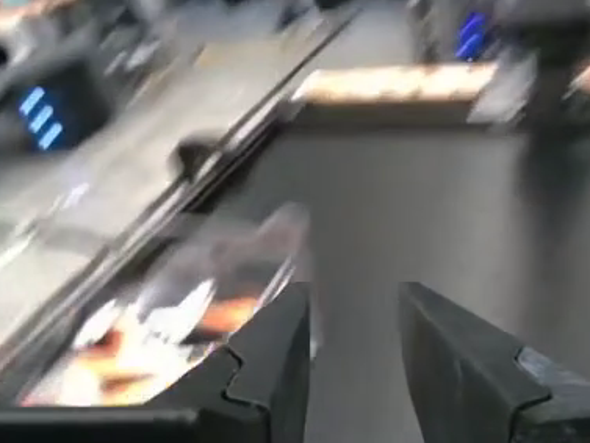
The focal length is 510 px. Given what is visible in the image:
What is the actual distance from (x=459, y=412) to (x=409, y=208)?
42.9 cm

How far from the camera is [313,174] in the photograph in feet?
1.945

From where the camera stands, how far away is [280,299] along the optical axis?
9.6 centimetres

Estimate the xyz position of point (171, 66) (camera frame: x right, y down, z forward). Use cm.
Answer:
(-101.4, -127.3, 417.5)

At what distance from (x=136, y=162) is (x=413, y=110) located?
2.369 m

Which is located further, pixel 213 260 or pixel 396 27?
pixel 396 27

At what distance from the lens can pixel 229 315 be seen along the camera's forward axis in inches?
16.71

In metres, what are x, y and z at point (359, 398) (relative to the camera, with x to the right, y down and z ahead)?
(0.043, 0.117, 0.336)

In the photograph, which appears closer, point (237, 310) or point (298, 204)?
point (237, 310)

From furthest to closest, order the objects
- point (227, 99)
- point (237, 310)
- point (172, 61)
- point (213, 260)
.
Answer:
point (172, 61)
point (227, 99)
point (213, 260)
point (237, 310)

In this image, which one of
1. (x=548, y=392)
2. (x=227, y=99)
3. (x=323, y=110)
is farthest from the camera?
(x=227, y=99)

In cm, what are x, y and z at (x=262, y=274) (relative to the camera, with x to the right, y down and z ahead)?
(-3.0, 4.8, 46.5)

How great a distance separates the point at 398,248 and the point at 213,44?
4.311 m

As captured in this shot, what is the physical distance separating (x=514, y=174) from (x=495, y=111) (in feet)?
0.378

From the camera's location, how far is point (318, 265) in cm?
45.9

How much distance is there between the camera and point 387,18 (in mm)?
3729

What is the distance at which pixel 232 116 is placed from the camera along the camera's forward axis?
2979 millimetres

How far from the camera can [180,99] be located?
3.469 metres

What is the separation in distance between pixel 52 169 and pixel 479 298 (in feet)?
10.084

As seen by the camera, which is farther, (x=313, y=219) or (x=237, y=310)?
(x=313, y=219)

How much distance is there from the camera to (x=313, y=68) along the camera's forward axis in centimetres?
325.4

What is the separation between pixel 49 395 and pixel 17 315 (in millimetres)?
76

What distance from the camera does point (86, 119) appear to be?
323.3cm
